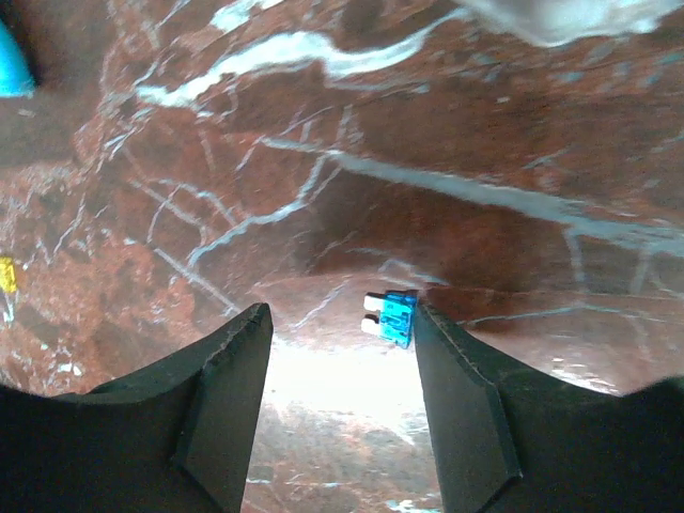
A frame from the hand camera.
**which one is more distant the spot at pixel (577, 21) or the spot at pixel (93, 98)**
The spot at pixel (93, 98).

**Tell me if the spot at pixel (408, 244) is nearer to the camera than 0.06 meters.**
No.

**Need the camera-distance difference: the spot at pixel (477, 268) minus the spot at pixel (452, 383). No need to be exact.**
0.05 meters.

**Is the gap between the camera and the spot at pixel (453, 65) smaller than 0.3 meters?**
Yes.

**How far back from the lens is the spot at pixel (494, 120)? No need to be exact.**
0.13 meters.

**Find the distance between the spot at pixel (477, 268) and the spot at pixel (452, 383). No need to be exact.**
0.06 meters.

